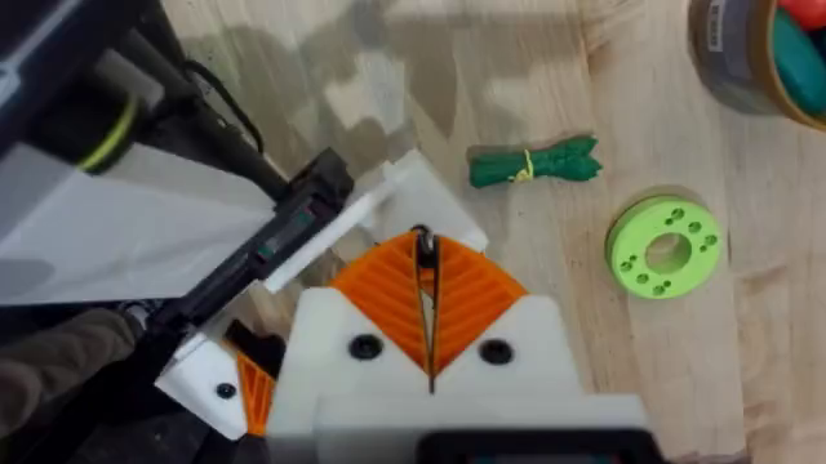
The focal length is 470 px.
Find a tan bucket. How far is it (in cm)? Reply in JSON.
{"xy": [756, 52], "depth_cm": 26.7}
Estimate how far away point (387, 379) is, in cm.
11.0
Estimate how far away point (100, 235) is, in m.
0.133
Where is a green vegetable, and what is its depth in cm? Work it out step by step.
Pixel: (536, 164)
Endpoints: (470, 179), (591, 157)
Apparent size = √((591 − 470)² + (179 − 157)²) = 123 px
Actual size ≈ 9.2 cm
Distance from the camera = focal length × actual size ÷ apparent size = 470 × 9.2 ÷ 123 = 35.2 cm
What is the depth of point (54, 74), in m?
0.078
